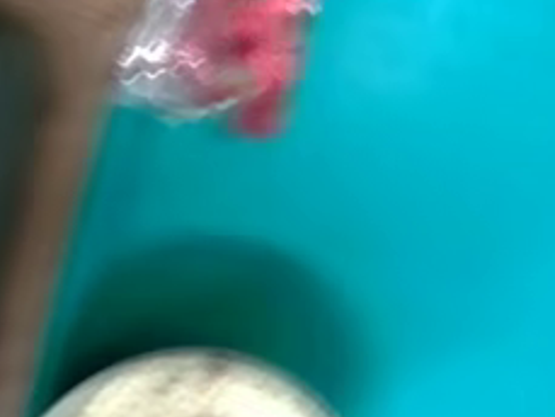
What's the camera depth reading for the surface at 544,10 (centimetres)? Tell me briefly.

Close to 28.6 cm.

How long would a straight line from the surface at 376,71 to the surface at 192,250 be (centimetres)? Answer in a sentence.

That's roughly 9.5 cm.

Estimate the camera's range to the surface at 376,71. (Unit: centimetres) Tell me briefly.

28.8 cm, roughly.

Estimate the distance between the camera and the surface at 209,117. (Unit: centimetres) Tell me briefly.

Depth: 28.7 cm.

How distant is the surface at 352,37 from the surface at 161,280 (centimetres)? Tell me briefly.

About 11.3 cm apart.

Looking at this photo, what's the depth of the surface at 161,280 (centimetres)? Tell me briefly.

Maybe 29.6 cm.

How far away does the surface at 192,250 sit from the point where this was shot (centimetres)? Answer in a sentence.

I'd estimate 29.5 cm.

